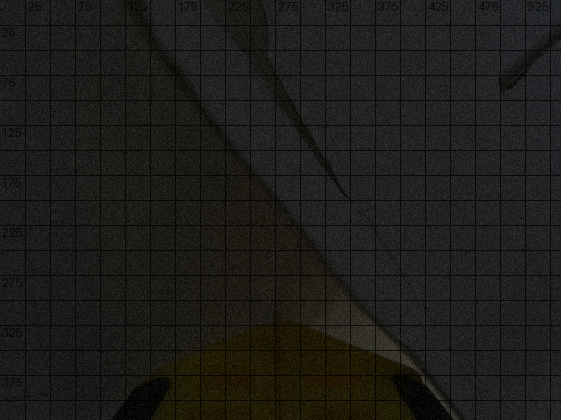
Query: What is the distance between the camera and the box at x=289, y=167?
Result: 7.8 cm.
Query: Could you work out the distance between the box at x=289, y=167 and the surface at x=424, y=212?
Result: 4.4 cm.
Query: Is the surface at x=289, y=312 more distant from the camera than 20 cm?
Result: No.
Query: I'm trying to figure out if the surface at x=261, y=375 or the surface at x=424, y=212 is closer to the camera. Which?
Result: The surface at x=261, y=375.
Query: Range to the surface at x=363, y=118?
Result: 8.1 cm.
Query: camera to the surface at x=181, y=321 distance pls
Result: 8.1 cm.
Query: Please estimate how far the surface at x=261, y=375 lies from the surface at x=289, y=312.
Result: 2.8 cm.
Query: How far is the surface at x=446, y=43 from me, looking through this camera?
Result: 8.2 cm.
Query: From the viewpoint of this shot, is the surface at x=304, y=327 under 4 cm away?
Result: No.
